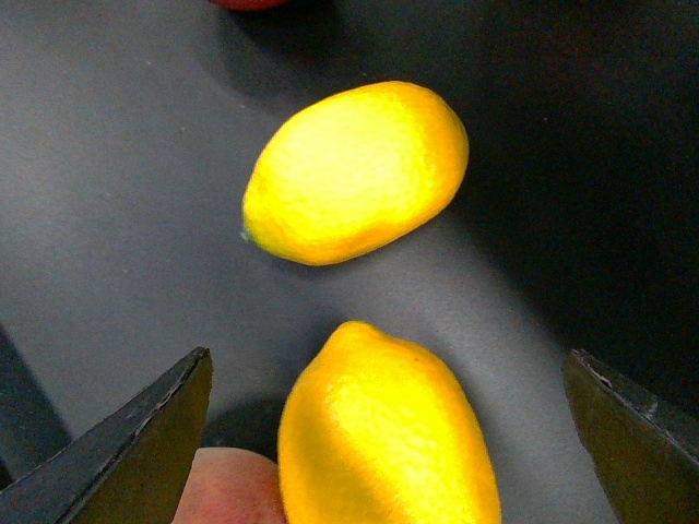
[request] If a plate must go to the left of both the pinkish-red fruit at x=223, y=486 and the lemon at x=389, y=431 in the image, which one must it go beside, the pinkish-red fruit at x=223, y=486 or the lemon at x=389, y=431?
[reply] The pinkish-red fruit
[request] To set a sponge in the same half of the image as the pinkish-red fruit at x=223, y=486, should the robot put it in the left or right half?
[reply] Left
